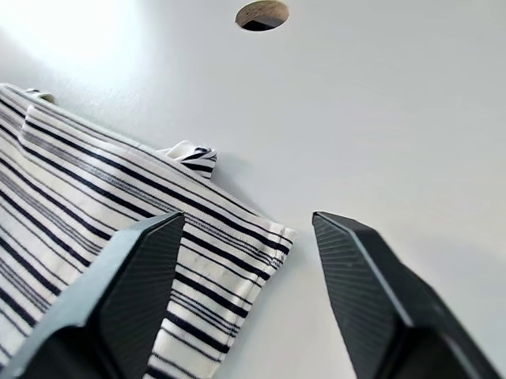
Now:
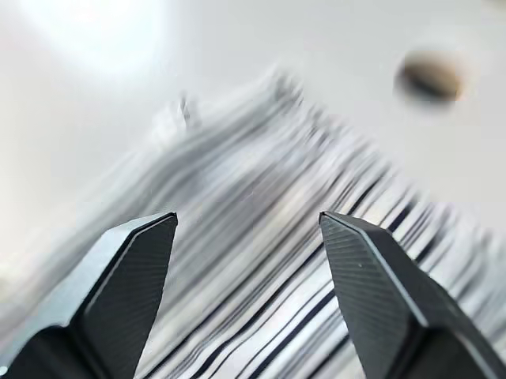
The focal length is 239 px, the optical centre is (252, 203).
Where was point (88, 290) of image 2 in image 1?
on the gripper
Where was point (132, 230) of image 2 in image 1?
on the gripper
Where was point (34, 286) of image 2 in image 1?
out of view
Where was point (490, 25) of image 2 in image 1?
out of view
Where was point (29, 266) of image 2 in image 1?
out of view
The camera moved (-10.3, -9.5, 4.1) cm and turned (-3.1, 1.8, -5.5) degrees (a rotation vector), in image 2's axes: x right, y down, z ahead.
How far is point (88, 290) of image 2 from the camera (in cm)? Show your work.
In image 1: it moves with the camera, so can't triangulate
Depth by eye: about 5.4 cm
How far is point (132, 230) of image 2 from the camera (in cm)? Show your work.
In image 1: it moves with the camera, so can't triangulate
Depth by eye: about 7.3 cm
